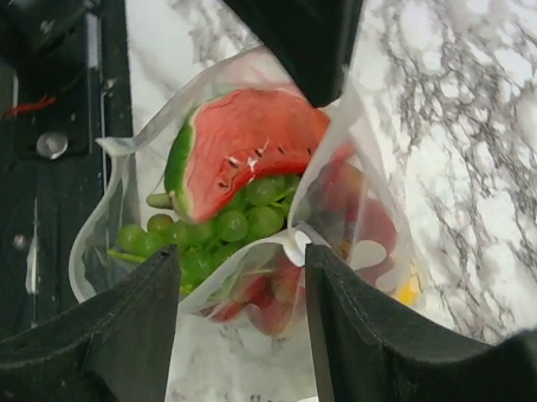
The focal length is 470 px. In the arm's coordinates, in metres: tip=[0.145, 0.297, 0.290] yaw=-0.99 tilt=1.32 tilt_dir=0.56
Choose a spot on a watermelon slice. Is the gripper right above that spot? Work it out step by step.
Watermelon slice: at (247, 135)
Going straight down, the gripper lands at: (227, 357)
Gap right in the picture ≈ 0.005 m
Gap up in the picture ≈ 0.099 m
Picture right, in the arm's axes = (cos(yaw), sin(yaw)) = (cos(-0.99), sin(-0.99)) = (0.549, -0.836)
Picture up, in the arm's axes = (-sin(yaw), cos(yaw)) = (0.836, 0.549)
Move = gap right * picture right + gap up * picture up = 0.005 * (0.549, -0.836) + 0.099 * (0.836, 0.549) = (0.086, 0.050) m
New position = tip + move = (0.145, 0.297) + (0.086, 0.050) = (0.231, 0.347) m
Length of the move = sqrt(0.086^2 + 0.050^2) = 0.099 m
Lined up (within 0.02 m)? 0.099 >= 0.02, so no
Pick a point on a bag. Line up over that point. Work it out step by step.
Bag: at (342, 209)
Going straight down, the gripper lands at: (227, 357)
Gap right in the picture ≈ 0.055 m
Gap up in the picture ≈ 0.053 m
Picture right, in the arm's axes = (cos(yaw), sin(yaw)) = (cos(-0.99), sin(-0.99)) = (0.549, -0.836)
Picture up, in the arm's axes = (-sin(yaw), cos(yaw)) = (0.836, 0.549)
Move = gap right * picture right + gap up * picture up = 0.055 * (0.549, -0.836) + 0.053 * (0.836, 0.549) = (0.075, -0.017) m
New position = tip + move = (0.145, 0.297) + (0.075, -0.017) = (0.220, 0.280) m
Length of the move = sqrt(0.075^2 + (-0.017)^2) = 0.077 m
Lined up before moving (within 0.02 m)? 0.077 >= 0.02, so no
